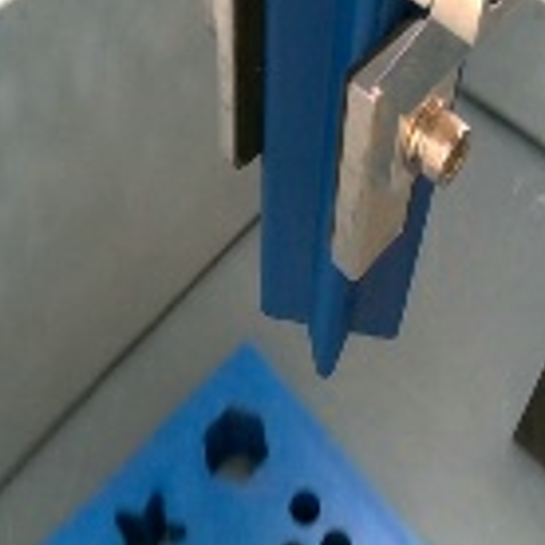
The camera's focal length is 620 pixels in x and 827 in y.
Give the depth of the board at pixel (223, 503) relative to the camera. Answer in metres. It's 0.374 metres away.
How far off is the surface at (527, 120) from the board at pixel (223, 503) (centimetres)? It comes to 41.4 centimetres.
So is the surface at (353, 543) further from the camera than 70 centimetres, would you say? No.
